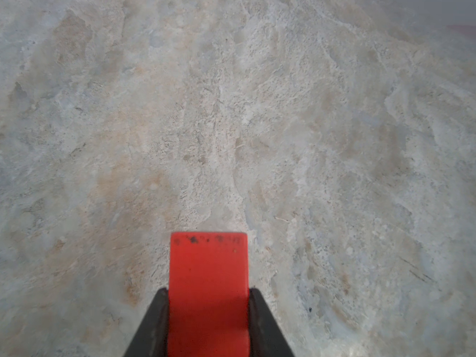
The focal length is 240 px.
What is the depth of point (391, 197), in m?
0.197
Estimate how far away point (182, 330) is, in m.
0.085
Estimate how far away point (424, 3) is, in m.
0.300
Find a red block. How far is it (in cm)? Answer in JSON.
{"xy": [208, 345], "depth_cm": 8.4}
